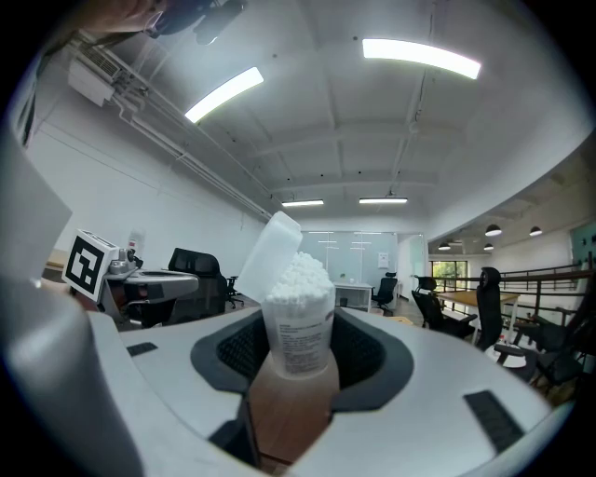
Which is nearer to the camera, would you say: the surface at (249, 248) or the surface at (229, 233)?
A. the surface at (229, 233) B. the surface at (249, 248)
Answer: A
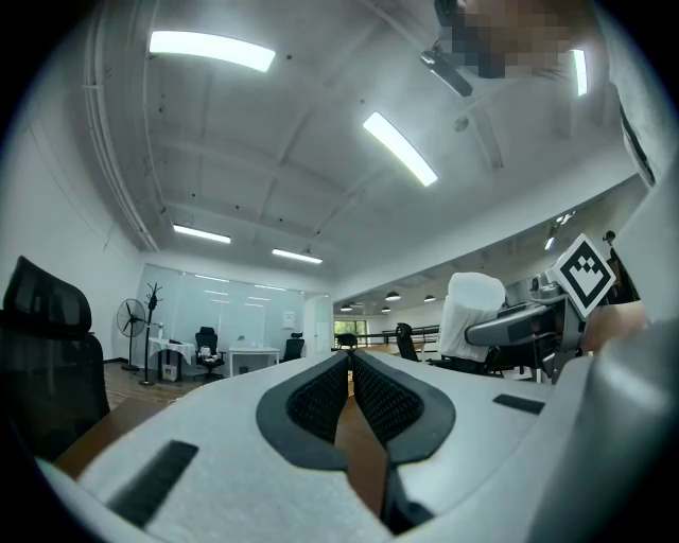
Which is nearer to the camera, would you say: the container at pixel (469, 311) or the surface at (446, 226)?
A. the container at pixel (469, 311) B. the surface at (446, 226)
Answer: A
